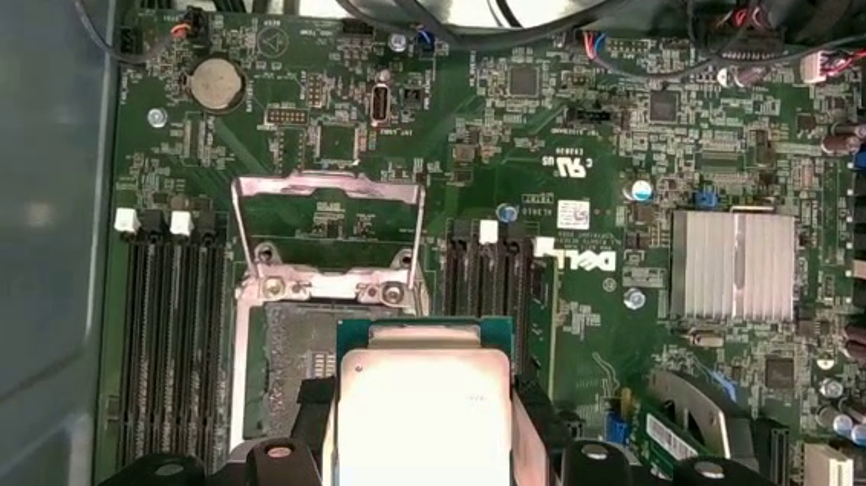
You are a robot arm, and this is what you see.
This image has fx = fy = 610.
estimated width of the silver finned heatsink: 1.8 in
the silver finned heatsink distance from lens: 9.2 in
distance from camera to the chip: 5.8 in
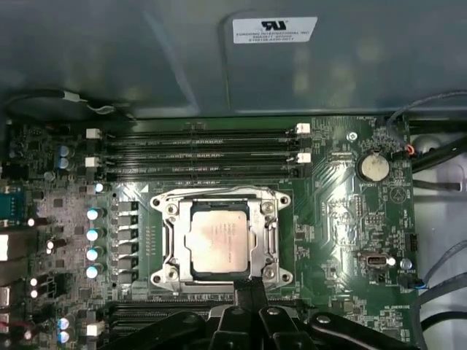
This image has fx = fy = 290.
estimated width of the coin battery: 0.9 in
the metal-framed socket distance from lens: 8.2 in
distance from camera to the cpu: 8.0 in
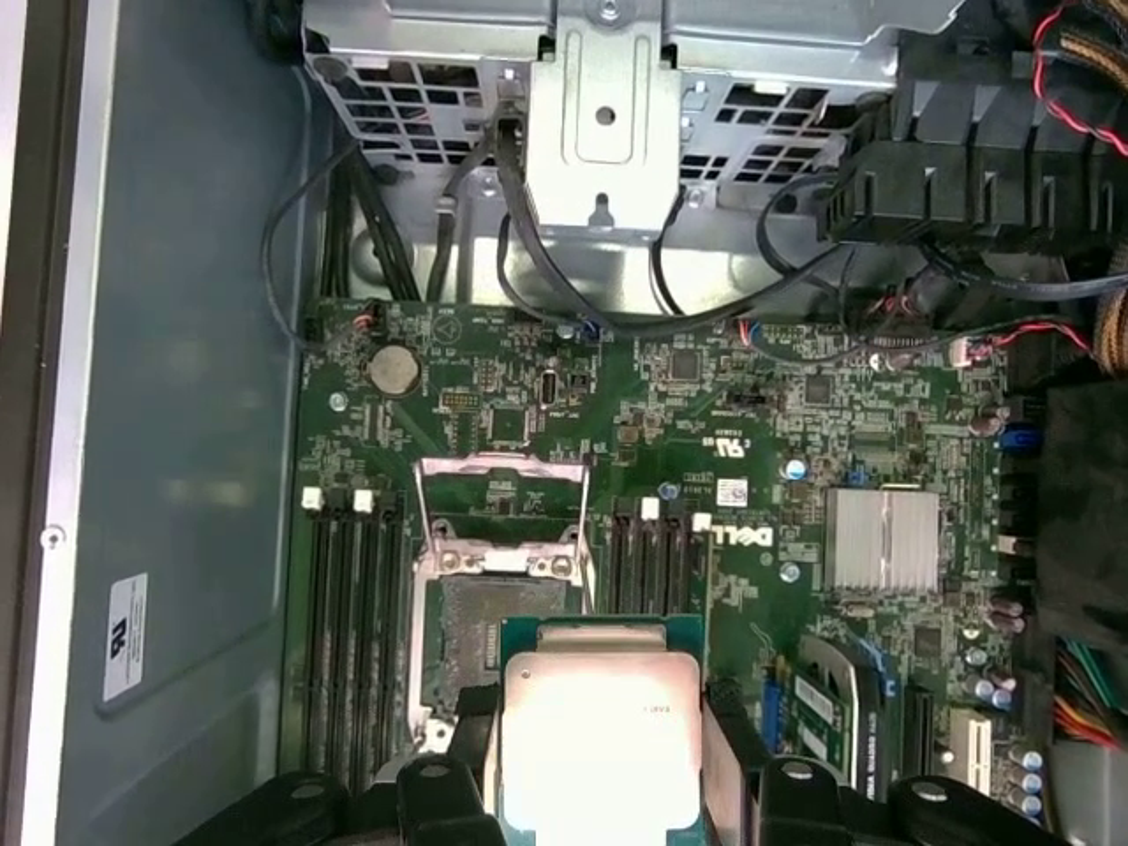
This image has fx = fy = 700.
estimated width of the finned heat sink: 1.8 in
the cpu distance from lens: 5.9 in
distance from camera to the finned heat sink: 11.3 in
